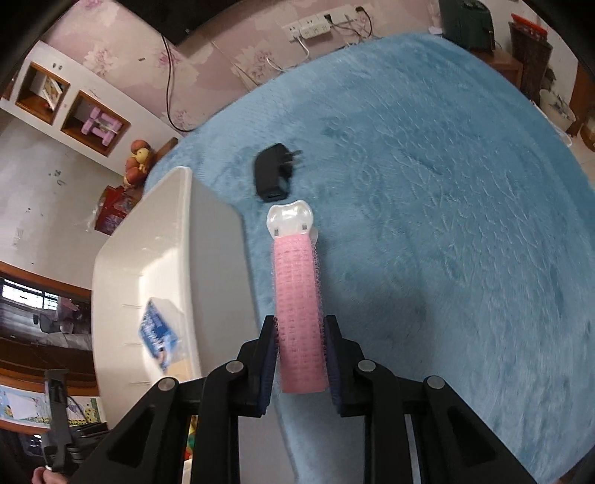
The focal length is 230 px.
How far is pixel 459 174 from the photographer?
0.151 m

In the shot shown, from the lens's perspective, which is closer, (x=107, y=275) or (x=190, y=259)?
(x=190, y=259)

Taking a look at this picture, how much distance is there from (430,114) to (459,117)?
3.3 centimetres

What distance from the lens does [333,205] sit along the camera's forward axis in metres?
0.195

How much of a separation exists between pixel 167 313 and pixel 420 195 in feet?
0.906

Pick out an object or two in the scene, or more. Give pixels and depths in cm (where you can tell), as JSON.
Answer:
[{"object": "black charger plug", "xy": [273, 172], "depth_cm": 20.6}, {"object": "bin", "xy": [156, 260], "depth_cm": 29.3}, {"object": "blue quilted cloth", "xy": [446, 185], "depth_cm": 15.5}, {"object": "power strip", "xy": [312, 26]}, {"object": "pink hair roller", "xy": [297, 298], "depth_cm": 12.0}]

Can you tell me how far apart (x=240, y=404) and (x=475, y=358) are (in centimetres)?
15.5

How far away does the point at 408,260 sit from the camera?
0.157 meters

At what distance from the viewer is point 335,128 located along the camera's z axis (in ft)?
0.714

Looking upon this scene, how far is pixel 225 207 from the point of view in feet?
0.690

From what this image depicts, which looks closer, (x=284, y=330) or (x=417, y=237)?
(x=284, y=330)

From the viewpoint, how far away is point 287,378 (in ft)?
0.332

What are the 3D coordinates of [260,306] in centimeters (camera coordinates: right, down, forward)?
(-3.6, 3.9, 20.2)

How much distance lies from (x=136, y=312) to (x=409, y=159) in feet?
1.343

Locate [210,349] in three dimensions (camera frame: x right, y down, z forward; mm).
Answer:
(-58, 55, 131)

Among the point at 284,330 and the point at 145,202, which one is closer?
the point at 284,330

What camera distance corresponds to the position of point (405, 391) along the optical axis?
0.215 ft

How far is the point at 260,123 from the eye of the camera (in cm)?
27.7
